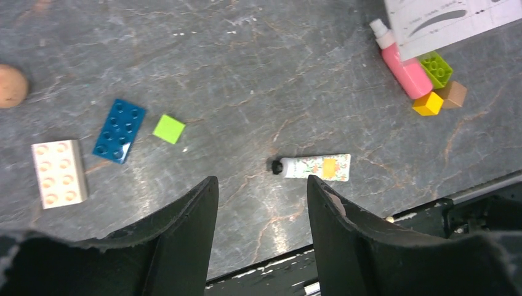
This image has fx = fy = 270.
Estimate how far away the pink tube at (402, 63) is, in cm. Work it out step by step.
True span ≈ 12.4 cm
Edge pixels: (374, 21), (424, 95)
Apparent span = √((424 − 374)² + (95 − 21)²) = 89 px
Depth = focal length × true span ÷ apparent span = 270 × 12.4 ÷ 89 = 37.6 cm
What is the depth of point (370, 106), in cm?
37.8
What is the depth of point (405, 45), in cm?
28.0
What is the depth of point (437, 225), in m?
0.42
